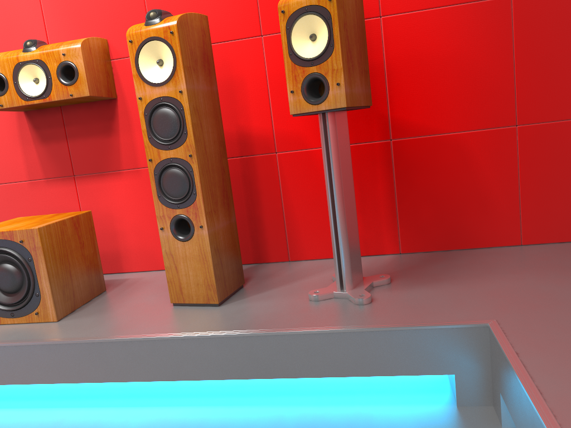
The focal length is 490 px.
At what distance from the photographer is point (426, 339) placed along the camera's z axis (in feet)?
4.64

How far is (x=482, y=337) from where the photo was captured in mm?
1386

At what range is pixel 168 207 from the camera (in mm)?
1767

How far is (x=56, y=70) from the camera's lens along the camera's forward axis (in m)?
2.06

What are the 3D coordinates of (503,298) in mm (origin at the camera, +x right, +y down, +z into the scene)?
(679, 265, 1539)

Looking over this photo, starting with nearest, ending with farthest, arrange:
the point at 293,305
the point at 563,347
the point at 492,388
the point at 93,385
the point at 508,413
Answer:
the point at 563,347
the point at 508,413
the point at 492,388
the point at 293,305
the point at 93,385

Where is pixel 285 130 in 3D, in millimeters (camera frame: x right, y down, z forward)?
(1, -367, 2164)

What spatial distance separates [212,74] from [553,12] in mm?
1327

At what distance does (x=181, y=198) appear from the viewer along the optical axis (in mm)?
1742

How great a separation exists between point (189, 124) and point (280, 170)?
62cm

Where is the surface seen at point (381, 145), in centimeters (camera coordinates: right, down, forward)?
(41, -29, 211)

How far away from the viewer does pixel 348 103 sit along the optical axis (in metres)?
1.55

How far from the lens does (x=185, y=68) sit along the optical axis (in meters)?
1.65

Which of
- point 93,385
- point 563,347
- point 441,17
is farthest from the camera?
point 441,17

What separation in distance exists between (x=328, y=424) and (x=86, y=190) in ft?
5.32

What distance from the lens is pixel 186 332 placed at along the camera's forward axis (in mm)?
1581

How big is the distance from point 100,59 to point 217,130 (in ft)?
2.40

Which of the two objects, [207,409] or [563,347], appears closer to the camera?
[563,347]

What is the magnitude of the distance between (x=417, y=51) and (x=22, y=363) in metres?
1.88

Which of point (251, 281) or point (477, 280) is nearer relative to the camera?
point (477, 280)

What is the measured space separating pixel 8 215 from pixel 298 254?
1.48m

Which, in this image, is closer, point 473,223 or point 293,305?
point 293,305

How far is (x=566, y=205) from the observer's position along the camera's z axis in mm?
2022
